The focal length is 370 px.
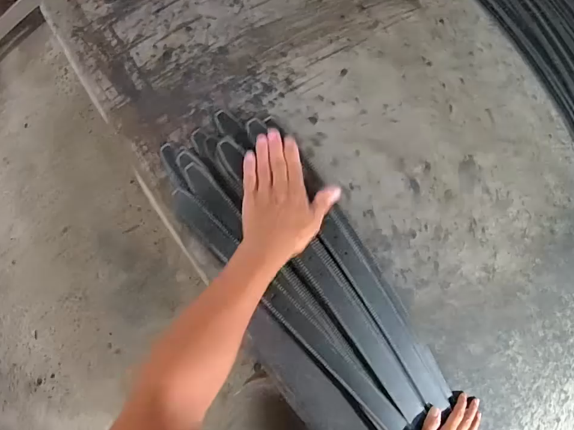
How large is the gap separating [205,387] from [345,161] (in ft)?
1.193

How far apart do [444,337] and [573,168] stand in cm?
44.0

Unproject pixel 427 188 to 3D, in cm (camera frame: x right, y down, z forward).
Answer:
(21.9, -4.6, 54.8)

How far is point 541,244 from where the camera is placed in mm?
554

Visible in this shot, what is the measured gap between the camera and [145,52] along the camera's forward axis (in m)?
0.520

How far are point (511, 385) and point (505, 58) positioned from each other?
60.0cm

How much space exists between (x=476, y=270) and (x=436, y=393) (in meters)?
0.206

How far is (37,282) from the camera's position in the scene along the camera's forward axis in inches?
48.81

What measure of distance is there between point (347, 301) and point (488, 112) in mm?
410

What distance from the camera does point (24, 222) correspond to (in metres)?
1.254

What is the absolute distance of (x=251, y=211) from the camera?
0.470 metres

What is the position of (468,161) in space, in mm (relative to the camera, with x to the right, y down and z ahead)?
(298, -95, 552)

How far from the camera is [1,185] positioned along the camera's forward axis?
4.164 feet

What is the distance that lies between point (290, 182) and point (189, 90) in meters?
0.211

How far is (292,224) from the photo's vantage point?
0.466 m

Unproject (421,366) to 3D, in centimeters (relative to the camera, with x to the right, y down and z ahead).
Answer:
(21.2, 22.5, 50.9)

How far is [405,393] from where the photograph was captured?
1.629 feet

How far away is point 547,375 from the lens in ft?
1.783
